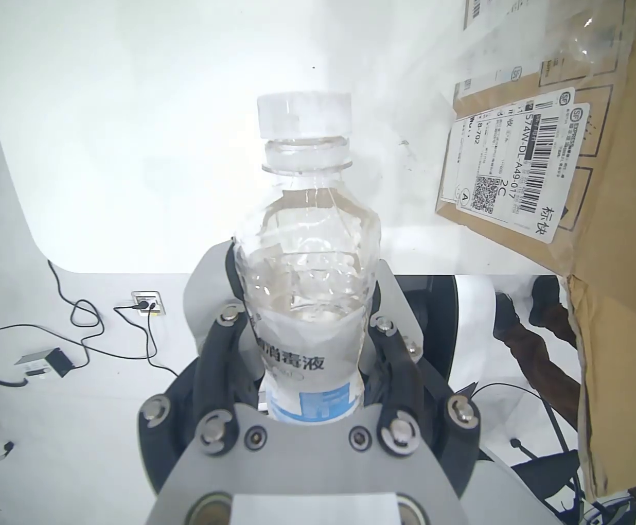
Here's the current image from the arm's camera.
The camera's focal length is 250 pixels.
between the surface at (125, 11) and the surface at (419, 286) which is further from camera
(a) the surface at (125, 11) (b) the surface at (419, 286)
(b) the surface at (419, 286)
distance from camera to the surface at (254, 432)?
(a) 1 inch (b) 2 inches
(b) 2 inches
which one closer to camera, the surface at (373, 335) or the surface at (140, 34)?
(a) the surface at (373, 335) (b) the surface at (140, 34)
(a) the surface at (373, 335)
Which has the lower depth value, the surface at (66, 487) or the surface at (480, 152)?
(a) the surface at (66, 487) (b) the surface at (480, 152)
(b) the surface at (480, 152)
